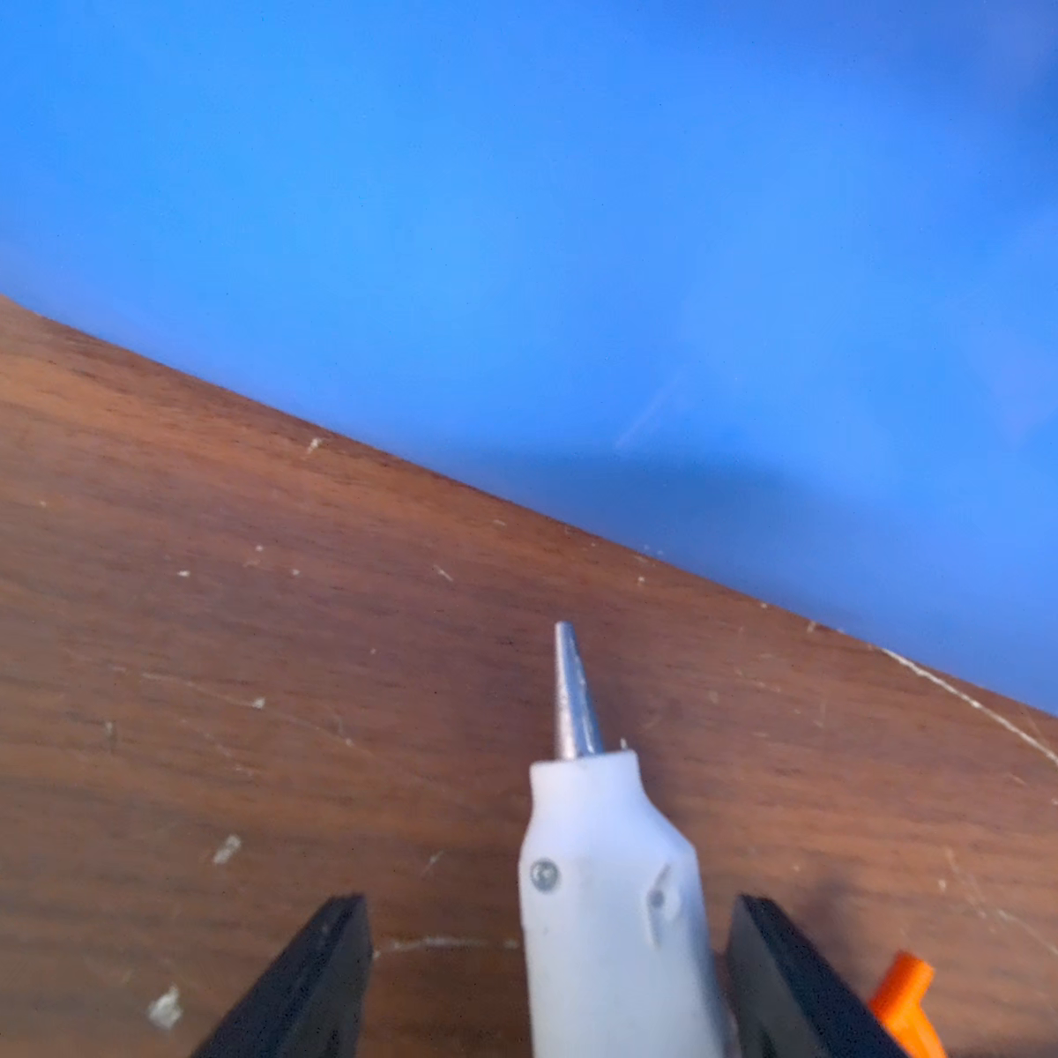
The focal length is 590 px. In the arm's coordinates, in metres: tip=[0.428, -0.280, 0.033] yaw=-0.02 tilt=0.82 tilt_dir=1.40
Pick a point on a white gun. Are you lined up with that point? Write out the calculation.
White gun: at (604, 897)
Where the gripper would land if it went straight down: (537, 906)
Error right in the picture: about 0.006 m
Error up in the picture: about 0.003 m
Picture right, in the arm's axes = (cos(yaw), sin(yaw)) = (cos(-0.02), sin(-0.02)) = (1.000, -0.020)
Picture up, in the arm's axes = (-sin(yaw), cos(yaw)) = (0.020, 1.000)
Move = error right * picture right + error up * picture up = 0.006 * (1.000, -0.020) + 0.003 * (0.020, 1.000) = (0.006, 0.003) m
New position = tip + move = (0.428, -0.280) + (0.006, 0.003) = (0.434, -0.277) m
Distance to move = sqrt(0.006^2 + 0.003^2) = 0.007 m
Lined up (within 0.02 m)? 0.007 < 0.02, so yes
